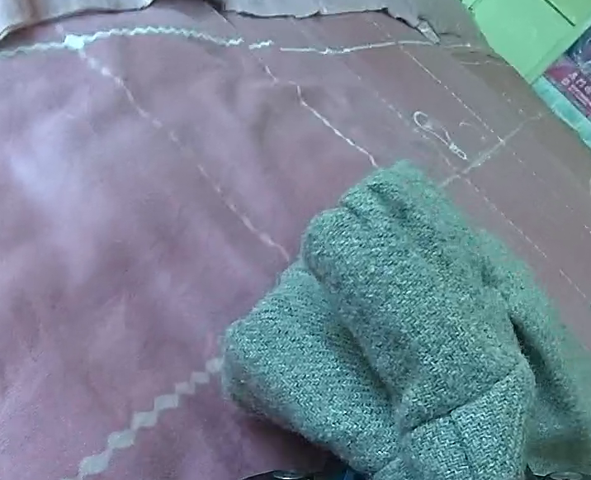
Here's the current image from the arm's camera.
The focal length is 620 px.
> quick q: the point at x=79, y=30 under 0.12m from the cam?
no
> What's the camera depth reading for the point at x=304, y=37?
0.458m
> Let me know the depth of the point at x=262, y=430.
0.136m
> Let me know the depth of the point at x=178, y=101.
0.239m
> Work out how far the point at x=158, y=396 is from the camera's viewpoint.
0.126m
